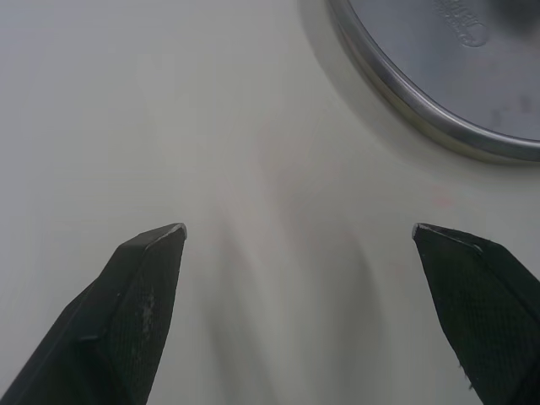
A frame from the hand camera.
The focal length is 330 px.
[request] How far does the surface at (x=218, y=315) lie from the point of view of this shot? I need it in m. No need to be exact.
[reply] 0.13
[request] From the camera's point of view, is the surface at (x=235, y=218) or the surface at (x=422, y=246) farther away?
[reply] surface at (x=235, y=218)
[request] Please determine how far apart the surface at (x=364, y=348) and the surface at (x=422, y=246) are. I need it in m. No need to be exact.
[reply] 0.05
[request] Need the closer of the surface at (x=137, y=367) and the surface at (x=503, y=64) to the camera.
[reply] surface at (x=137, y=367)
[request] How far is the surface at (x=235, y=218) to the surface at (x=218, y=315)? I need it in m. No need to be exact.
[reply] 0.04
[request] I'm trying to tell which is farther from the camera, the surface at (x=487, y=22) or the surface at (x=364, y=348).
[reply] surface at (x=487, y=22)
